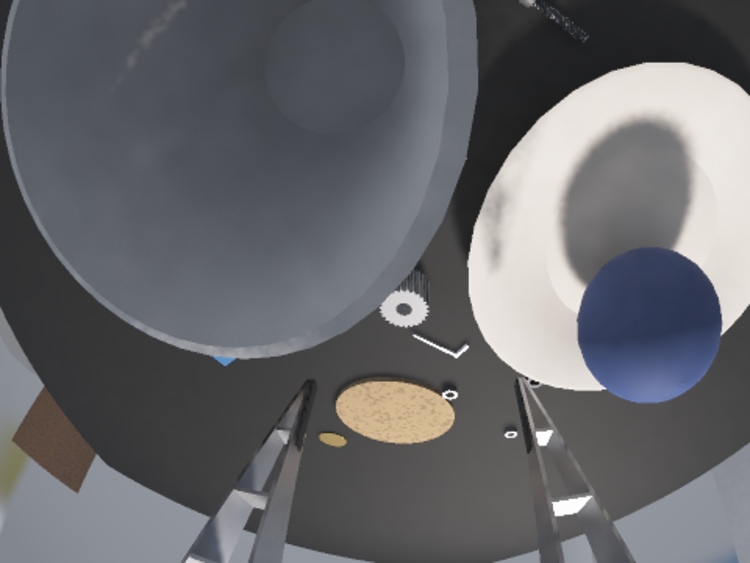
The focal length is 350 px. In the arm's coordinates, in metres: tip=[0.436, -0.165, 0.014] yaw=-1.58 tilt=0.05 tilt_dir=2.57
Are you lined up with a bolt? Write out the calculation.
Bolt: pixel (557, 17)
Where the gripper would land: (420, 301)
Gap right in the picture ≈ 0.058 m
Gap up in the picture ≈ 0.140 m
Picture right, in the arm's axes = (cos(yaw), sin(yaw)) = (cos(-1.58), sin(-1.58)) = (-0.009, -1.000)
Picture up, in the arm's axes = (-sin(yaw), cos(yaw)) = (1.000, -0.009)
Move = gap right × picture right + gap up × picture up = 0.058 × (-0.009, -1.000) + 0.140 × (1.000, -0.009) = (0.139, -0.059) m
New position = tip + move = (0.436, -0.165) + (0.139, -0.059) = (0.575, -0.224) m
Length of the move = √(0.139² + (-0.059)²) = 0.151 m
Lined up (within 0.02 m)? 0.151 ≥ 0.02, so no
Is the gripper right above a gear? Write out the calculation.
Gear: pixel (410, 294)
Where the gripper would land: (420, 301)
Gap right in the picture ≈ -0.002 m
Gap up in the picture ≈ 0.020 m
Picture right, in the arm's axes = (cos(yaw), sin(yaw)) = (cos(-1.58), sin(-1.58)) = (-0.009, -1.000)
Picture up, in the arm's axes = (-sin(yaw), cos(yaw)) = (1.000, -0.009)
Move = gap right × picture right + gap up × picture up = -0.002 × (-0.009, -1.000) + 0.020 × (1.000, -0.009) = (0.020, 0.002) m
New position = tip + move = (0.436, -0.165) + (0.020, 0.002) = (0.456, -0.163) m
Length of the move = √(0.020² + 0.002²) = 0.02010 m
Lined up (within 0.02 m)? 0.02010 ≥ 0.02, so no
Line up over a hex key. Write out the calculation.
Hex key: pixel (441, 346)
Where the gripper would land: (420, 301)
Gap right in the picture ≈ 0.011 m
Gap up in the picture ≈ -0.033 m
Picture right, in the arm's axes = (cos(yaw), sin(yaw)) = (cos(-1.58), sin(-1.58)) = (-0.009, -1.000)
Picture up, in the arm's axes = (-sin(yaw), cos(yaw)) = (1.000, -0.009)
Move = gap right × picture right + gap up × picture up = 0.011 × (-0.009, -1.000) + (-0.033) × (1.000, -0.009) = (-0.033, -0.011) m
New position = tip + move = (0.436, -0.165) + (-0.033, -0.011) = (0.403, -0.176) m
Length of the move = √((-0.033)² + (-0.011)²) = 0.035 m
Lined up to begin with (within 0.02 m)? 0.035 ≥ 0.02, so no
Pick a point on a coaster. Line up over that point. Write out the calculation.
Coaster: pixel (396, 410)
Where the gripper would land: (420, 301)
Gap right in the picture ≈ -0.022 m
Gap up in the picture ≈ -0.102 m
Picture right, in the arm's axes = (cos(yaw), sin(yaw)) = (cos(-1.58), sin(-1.58)) = (-0.009, -1.000)
Picture up, in the arm's axes = (-sin(yaw), cos(yaw)) = (1.000, -0.009)
Move = gap right × picture right + gap up × picture up = -0.022 × (-0.009, -1.000) + (-0.102) × (1.000, -0.009) = (-0.102, 0.023) m
New position = tip + move = (0.436, -0.165) + (-0.102, 0.023) = (0.334, -0.142) m
Length of the move = √((-0.102)² + 0.023²) = 0.105 m
Lined up to begin with (within 0.02 m)? 0.105 ≥ 0.02, so no
